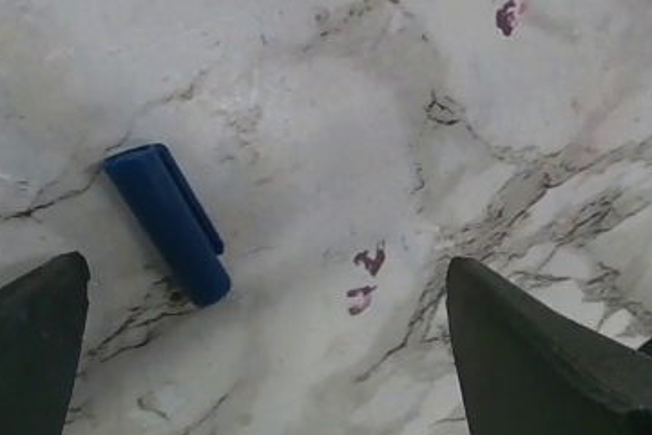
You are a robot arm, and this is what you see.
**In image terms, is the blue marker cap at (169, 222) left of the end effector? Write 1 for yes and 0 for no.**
1

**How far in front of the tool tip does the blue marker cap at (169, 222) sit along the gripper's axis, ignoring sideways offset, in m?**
0.015 meters.

